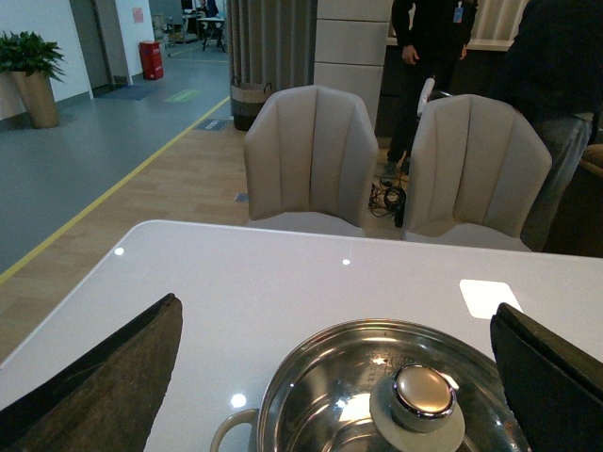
In this image, the depth of the pot near (311, 376) is roughly 14.2 inches.
Ranking point (156, 225) and point (508, 123) by depth, the farther comes out as point (508, 123).
In this photo, of point (350, 131) and point (239, 414), the more distant one is point (350, 131).
Comparing how far point (393, 279) and point (221, 378) are from the camera, the nearer is point (221, 378).
The distance separating point (393, 279) and point (239, 414) is roughly 16.5 inches.
